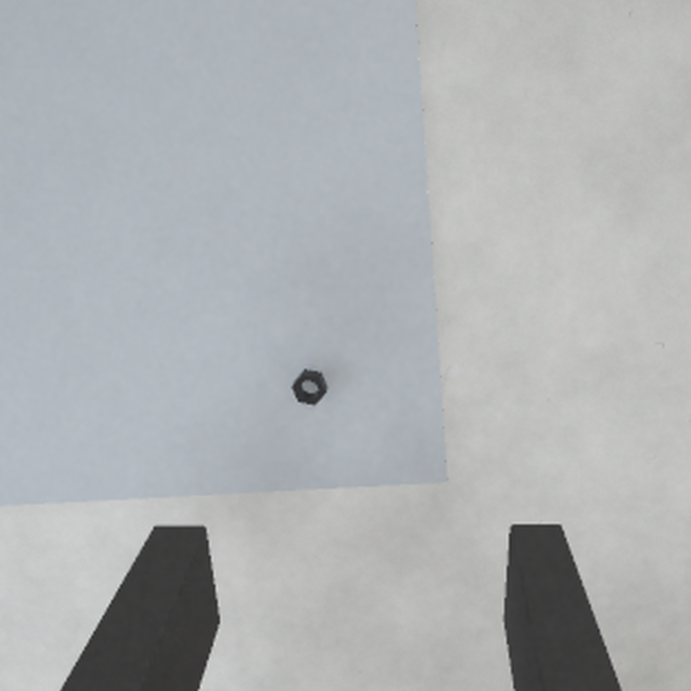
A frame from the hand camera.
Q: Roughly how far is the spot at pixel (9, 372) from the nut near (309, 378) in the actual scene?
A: about 163 millimeters
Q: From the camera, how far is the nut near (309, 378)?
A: about 424 millimeters
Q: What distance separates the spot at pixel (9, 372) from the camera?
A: about 451 millimeters
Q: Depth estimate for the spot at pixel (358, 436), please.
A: about 441 millimeters
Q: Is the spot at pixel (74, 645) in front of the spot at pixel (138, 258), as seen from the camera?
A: no
